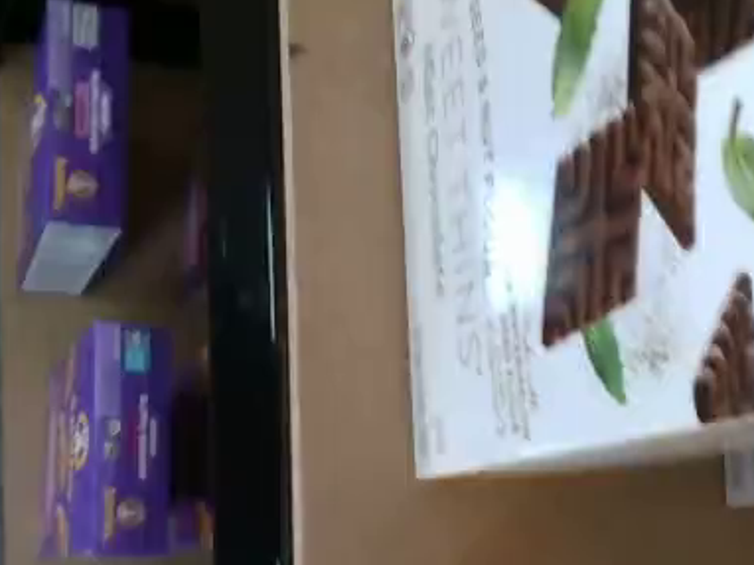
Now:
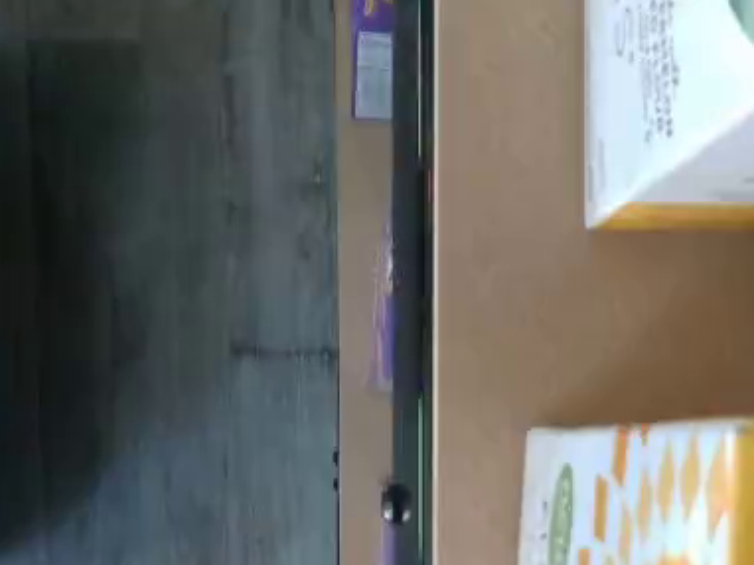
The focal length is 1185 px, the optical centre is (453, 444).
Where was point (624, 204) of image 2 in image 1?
[472, 471]
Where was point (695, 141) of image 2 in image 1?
[552, 447]
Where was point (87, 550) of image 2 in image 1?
out of view
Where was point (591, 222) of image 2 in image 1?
[424, 473]
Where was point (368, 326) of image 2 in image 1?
[36, 495]
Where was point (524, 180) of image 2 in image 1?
[369, 442]
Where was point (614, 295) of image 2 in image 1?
[441, 530]
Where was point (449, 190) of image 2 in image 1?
[312, 451]
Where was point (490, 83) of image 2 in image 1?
[341, 366]
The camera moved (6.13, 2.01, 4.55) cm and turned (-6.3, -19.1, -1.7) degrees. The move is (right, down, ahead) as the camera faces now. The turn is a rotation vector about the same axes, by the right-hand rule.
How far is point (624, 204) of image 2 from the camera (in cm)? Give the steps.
Match in image 1: (472, 471)
Lens distortion: small
With the camera's turn undone = (472, 471) rotated by (6.3, 19.1, 1.7) degrees = (887, 344)
Disparity in x = 887 - 624 = 263 px
Pixels from centre = 887 - 453 = 434 px
Depth = (focal length * move right - pixels from centre * move ahead) / disparity = (1185 * 6.13 - 434 * 4.55) / 263 = (7264.05 - 1974.7) / 263 = 5289.35 / 263 = 20.1 cm
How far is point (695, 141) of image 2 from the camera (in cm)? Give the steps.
Match in image 1: (552, 447)
Lens distortion: small
With the camera's turn undone = (552, 447) rotated by (6.3, 19.1, 1.7) degrees = (982, 319)
Disparity in x = 982 - 695 = 287 px
Pixels from centre = 982 - 453 = 529 px
Depth = (focal length * move right - pixels from centre * move ahead) / disparity = (1185 * 6.13 - 529 * 4.55) / 287 = (7264.05 - 2406.95) / 287 = 4857.1 / 287 = 16.9 cm
